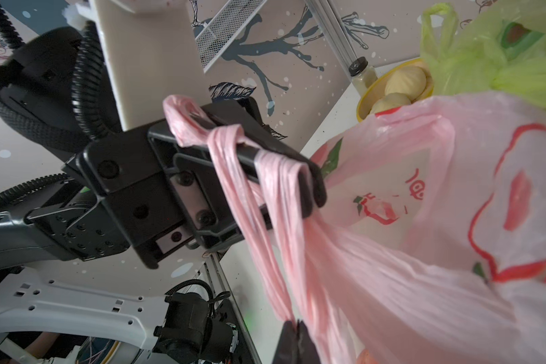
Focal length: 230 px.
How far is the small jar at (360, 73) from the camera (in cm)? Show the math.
True size ~ 6.3 cm
Opposite edges: (353, 62), (369, 86)
Size in pixels = sqrt((369 - 353)**2 + (86 - 62)**2) = 29 px
Distance = focal length * true size / size in pixels = 230 * 6.3 / 29 = 50.0 cm
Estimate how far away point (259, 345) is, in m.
0.411
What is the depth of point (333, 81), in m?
0.778
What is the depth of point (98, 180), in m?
0.100
